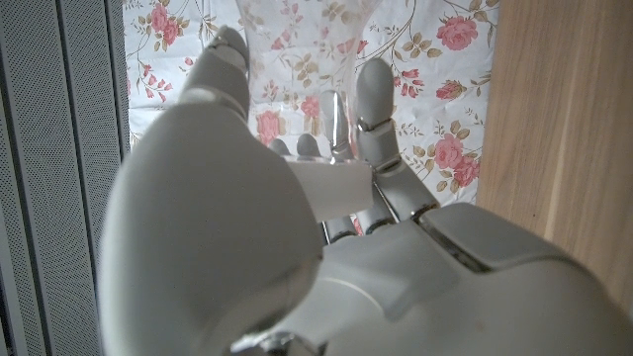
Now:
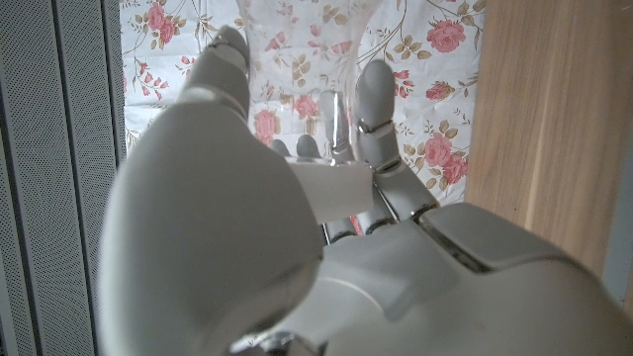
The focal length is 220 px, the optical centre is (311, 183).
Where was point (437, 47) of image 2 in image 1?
[448, 45]
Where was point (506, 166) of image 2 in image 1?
[524, 170]
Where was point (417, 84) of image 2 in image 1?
[427, 83]
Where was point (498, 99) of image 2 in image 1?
[515, 99]
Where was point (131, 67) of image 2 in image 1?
[134, 69]
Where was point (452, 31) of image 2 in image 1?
[464, 27]
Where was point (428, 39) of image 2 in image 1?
[439, 36]
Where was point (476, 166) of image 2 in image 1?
[489, 169]
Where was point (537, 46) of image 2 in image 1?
[559, 43]
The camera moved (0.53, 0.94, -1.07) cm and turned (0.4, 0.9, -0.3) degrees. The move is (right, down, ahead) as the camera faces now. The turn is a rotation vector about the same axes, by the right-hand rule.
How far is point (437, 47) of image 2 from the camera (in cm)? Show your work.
In image 1: (448, 45)
Lens distortion: small, but non-square pixels can throw off triangulation
Depth ~ 43.4 cm
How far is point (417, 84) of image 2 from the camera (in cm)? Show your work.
In image 1: (427, 83)
Lens distortion: small, but non-square pixels can throw off triangulation
Depth ~ 44.4 cm
